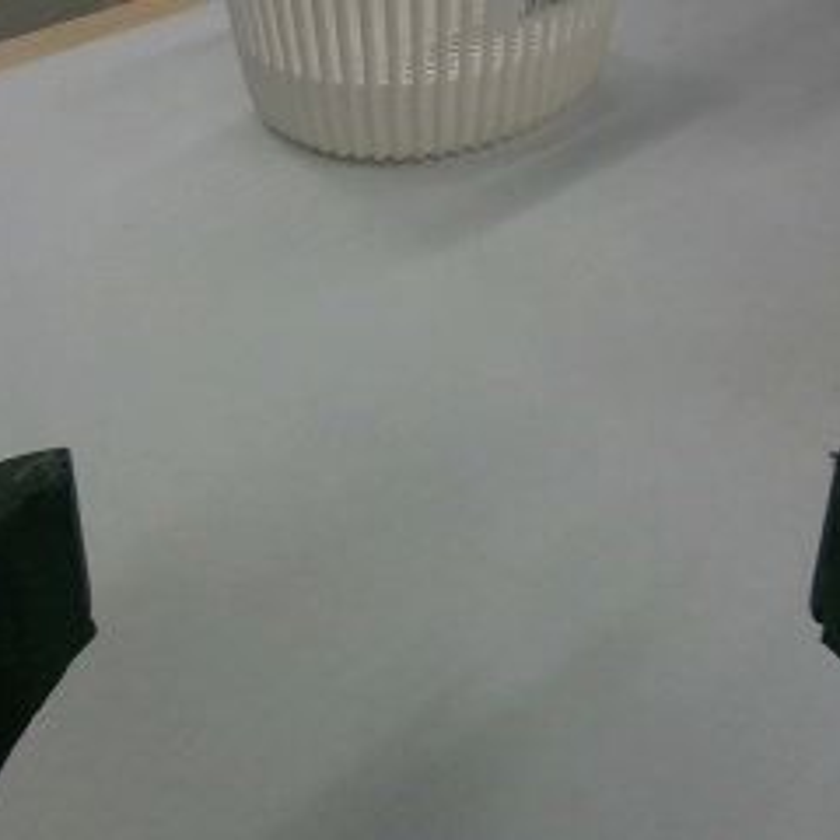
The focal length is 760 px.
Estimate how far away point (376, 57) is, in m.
0.256
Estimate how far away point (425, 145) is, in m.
0.278
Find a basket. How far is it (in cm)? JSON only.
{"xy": [390, 78], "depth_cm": 26.0}
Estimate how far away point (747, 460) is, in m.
0.187
